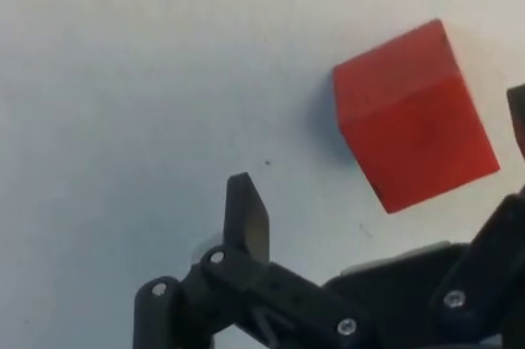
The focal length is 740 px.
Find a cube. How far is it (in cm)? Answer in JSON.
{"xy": [416, 114], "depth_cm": 28.2}
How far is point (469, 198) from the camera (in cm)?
36.7
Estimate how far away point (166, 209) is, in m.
0.37
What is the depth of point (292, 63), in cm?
32.3
